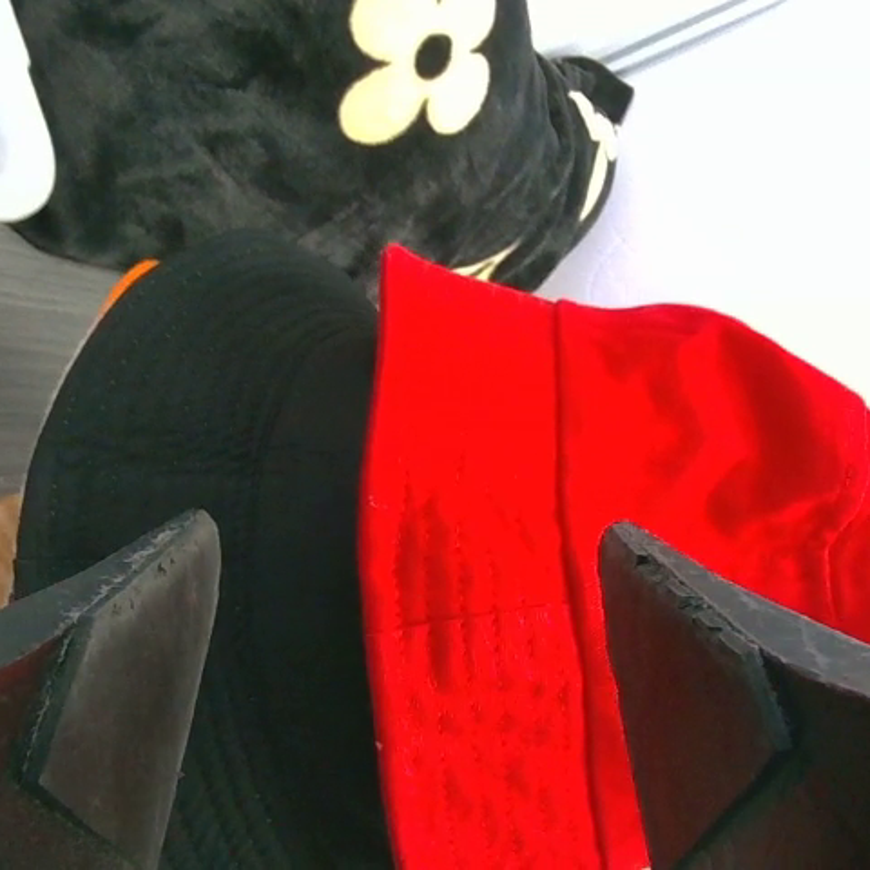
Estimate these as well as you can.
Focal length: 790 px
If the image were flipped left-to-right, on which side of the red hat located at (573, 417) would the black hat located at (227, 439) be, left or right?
right
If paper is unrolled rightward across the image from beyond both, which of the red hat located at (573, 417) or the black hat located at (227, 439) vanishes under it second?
the red hat
